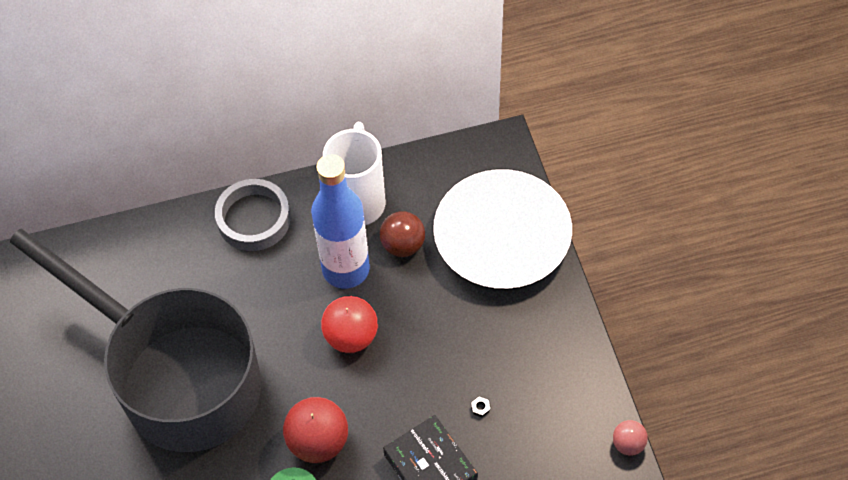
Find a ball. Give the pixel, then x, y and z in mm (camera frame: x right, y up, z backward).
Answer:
(630, 437), at (235, -225, -1575)

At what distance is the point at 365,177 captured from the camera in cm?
168.0

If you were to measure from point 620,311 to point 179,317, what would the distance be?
956 mm

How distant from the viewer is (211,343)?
1686mm

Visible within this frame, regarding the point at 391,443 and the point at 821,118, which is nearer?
the point at 391,443

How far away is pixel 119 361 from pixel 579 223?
3.534 feet

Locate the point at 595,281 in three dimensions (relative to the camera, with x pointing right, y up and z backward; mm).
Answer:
(300, -73, -2419)

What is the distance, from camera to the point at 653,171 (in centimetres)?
253.2

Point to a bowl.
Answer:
(502, 228)

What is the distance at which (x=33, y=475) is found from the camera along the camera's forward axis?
1.609 metres

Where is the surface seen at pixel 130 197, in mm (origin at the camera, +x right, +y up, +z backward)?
(-424, 61, -1998)

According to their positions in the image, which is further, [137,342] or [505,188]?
[505,188]

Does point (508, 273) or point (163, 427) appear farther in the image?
point (508, 273)

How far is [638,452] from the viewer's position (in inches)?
62.39

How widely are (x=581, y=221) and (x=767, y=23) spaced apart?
1.940ft

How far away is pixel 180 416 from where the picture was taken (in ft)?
5.375

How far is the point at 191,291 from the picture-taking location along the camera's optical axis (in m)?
1.623

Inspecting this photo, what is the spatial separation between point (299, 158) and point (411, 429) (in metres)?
0.574

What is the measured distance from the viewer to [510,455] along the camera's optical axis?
1.608 metres
